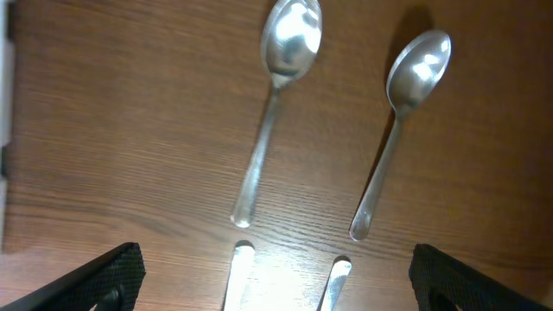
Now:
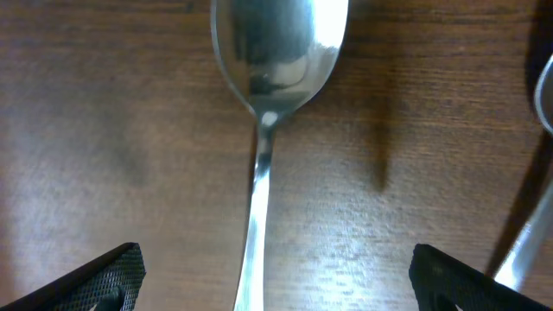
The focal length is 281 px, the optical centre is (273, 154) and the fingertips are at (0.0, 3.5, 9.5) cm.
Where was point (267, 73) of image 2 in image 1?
[285, 57]
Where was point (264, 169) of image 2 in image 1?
[274, 112]
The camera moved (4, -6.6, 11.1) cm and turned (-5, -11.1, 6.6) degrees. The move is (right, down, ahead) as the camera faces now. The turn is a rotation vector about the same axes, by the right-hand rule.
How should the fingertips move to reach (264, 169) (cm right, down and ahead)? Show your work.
Match in image 1: (274, 112)
Lens distortion: small
Without the rotation = (274, 112) rotated by (5, 11.1, -6.6) degrees = (323, 82)
Disparity in y = 82 - 169 = -87 px
Pixels from centre = 82 - 154 = -72 px
Depth = (focal length × move down - pixels from centre × move ahead) / disparity = (281 × (-6.6) - (-72) × 11.1) / (-87) = (-1854.6 - (-799.2)) / (-87) = -1055.4 / (-87) = 12.1 cm
Right of the camera = (x - centre x) × depth / focal length = (264 - 273) × 12.1 / 281 = -0.4 cm
Down from the camera = (y - centre y) × depth / focal length = (169 - 154) × 12.1 / 281 = 0.6 cm
Offset = (right, down, depth) - fingertips = (-0.4, 0.6, 12.1) - (0.0, 3.5, 9.5) = (-0.4, -2.9, 2.6) cm
Between the fingers? no
